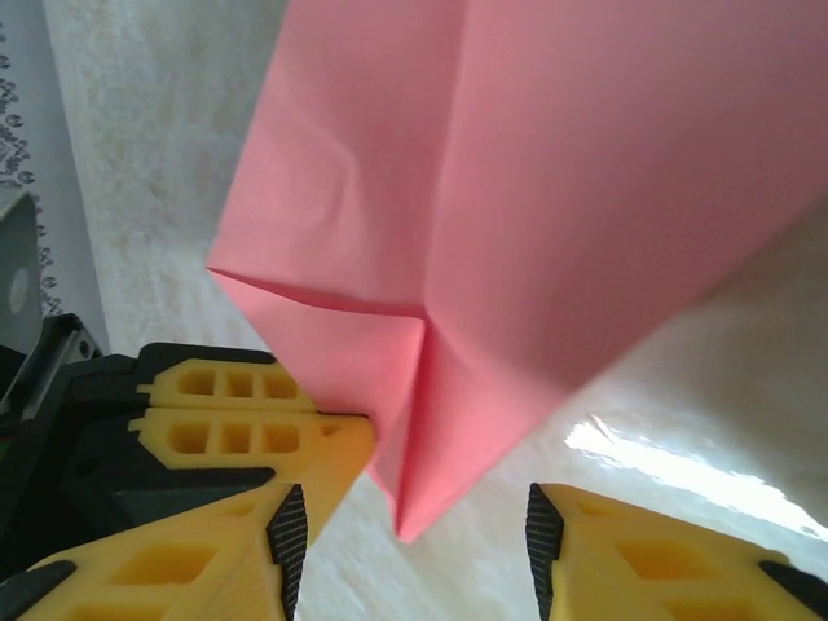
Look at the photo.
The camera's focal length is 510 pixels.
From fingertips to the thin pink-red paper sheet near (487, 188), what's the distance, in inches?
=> 3.2 inches.
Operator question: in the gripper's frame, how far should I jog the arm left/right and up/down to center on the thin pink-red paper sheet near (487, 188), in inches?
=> 0.7 inches right, then 1.8 inches up.
